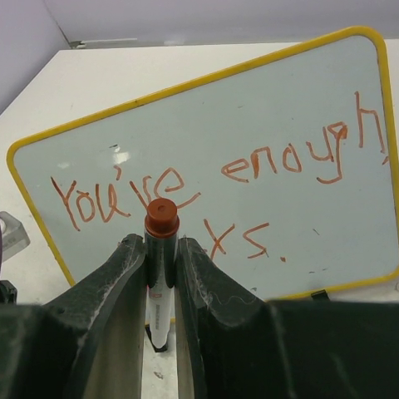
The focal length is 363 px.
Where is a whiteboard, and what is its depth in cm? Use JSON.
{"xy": [217, 116], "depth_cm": 27.0}
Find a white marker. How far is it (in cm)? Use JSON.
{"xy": [159, 274], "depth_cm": 12.5}
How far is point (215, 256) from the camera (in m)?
0.319
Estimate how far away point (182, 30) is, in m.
0.737
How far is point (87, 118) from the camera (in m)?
0.282
